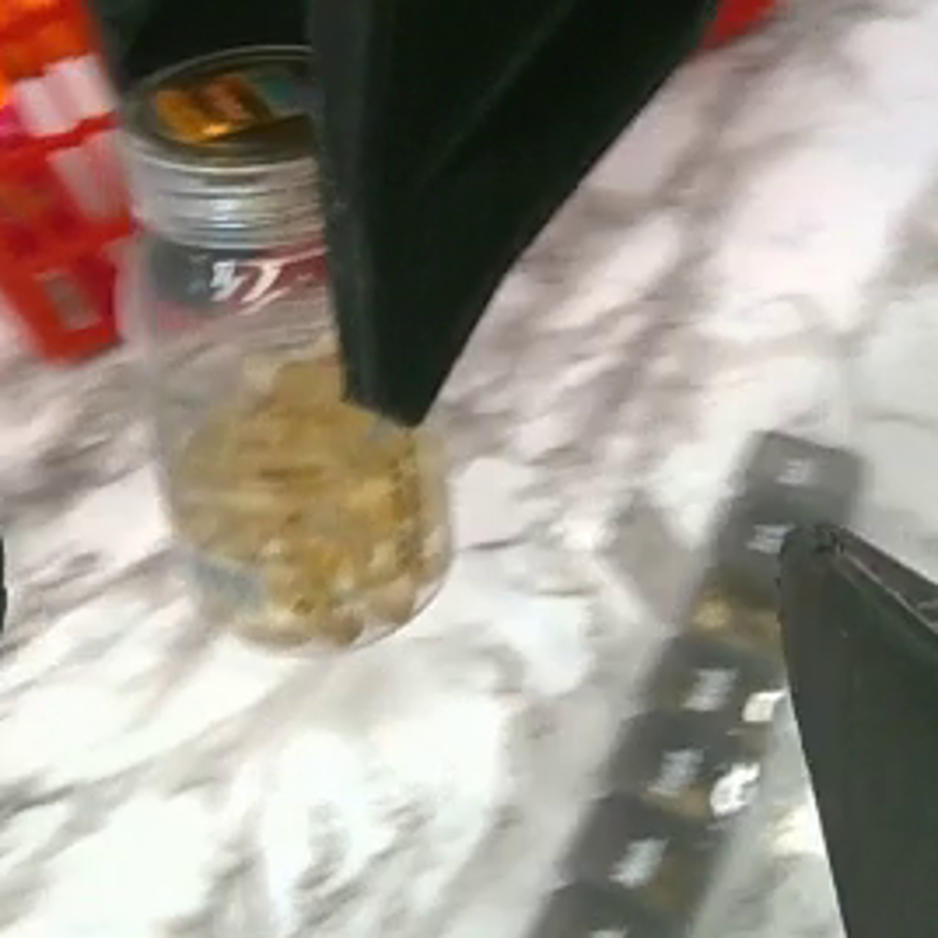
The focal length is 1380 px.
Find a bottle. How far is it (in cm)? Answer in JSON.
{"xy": [302, 498], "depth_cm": 22.1}
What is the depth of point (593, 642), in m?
0.451
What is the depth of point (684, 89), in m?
0.616
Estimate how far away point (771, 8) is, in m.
0.640
